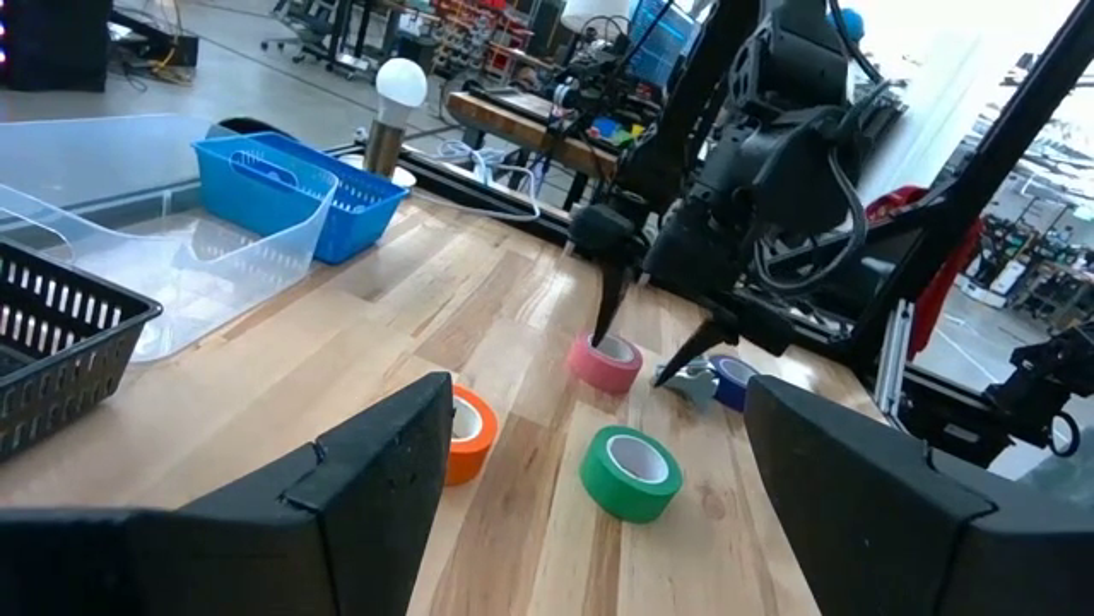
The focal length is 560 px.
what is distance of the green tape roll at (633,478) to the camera Its depth is about 34 centimetres.
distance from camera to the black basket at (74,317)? The camera is 27 centimetres from the black basket at (74,317).
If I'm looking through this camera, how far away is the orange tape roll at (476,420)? The depth is 33 centimetres.
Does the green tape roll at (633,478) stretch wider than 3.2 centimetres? Yes.
